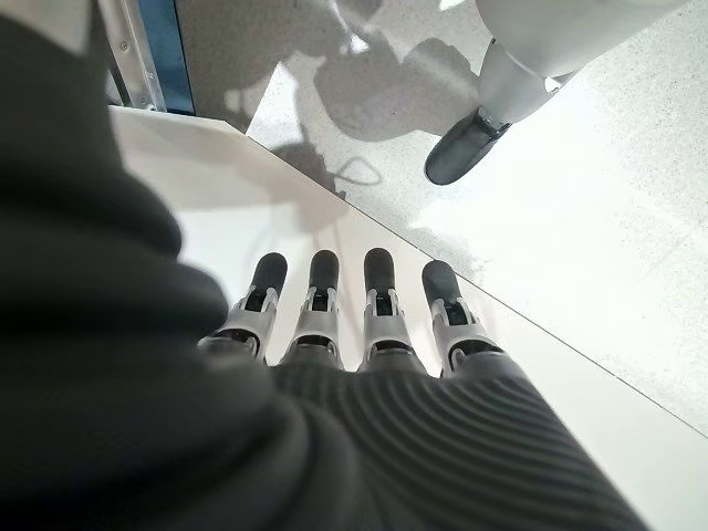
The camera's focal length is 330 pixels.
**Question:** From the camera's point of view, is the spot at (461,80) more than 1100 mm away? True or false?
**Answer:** False.

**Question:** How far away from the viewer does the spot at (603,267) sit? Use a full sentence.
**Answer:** The depth at the spot at (603,267) is 541 mm.

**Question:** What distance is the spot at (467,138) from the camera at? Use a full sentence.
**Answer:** Seen from the camera, the spot at (467,138) lies at a depth of 509 mm.

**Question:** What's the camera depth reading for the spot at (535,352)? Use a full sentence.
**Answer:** The spot at (535,352) lies at roughly 400 mm from the camera.

